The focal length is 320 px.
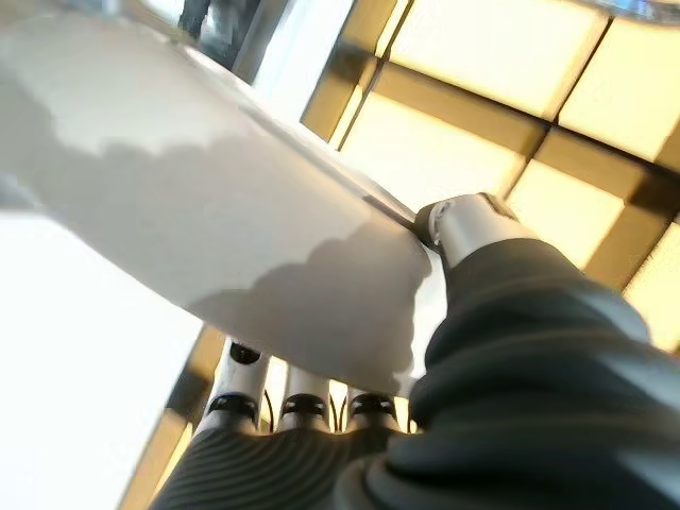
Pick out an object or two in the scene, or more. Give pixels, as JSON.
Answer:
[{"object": "plate", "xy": [213, 201]}]

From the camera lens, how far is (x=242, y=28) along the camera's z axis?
0.997 feet

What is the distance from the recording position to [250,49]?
1.026 feet

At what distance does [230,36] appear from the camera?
309 mm
